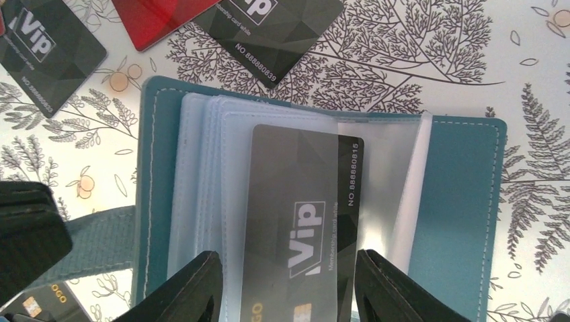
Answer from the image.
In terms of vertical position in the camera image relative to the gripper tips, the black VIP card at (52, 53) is further up.
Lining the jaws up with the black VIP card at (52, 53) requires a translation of 5.4 inches left and 2.3 inches up.
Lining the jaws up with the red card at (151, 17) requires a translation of 3.0 inches left and 3.0 inches up.
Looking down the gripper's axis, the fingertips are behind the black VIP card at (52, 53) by 3.9 inches.
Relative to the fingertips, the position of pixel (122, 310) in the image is lower.
